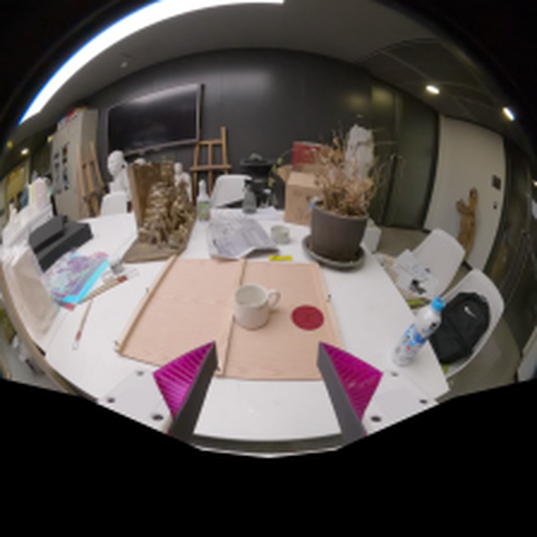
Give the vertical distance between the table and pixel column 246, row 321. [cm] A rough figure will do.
3 cm
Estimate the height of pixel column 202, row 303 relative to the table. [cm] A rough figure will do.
0 cm
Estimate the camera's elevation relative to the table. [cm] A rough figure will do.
42 cm
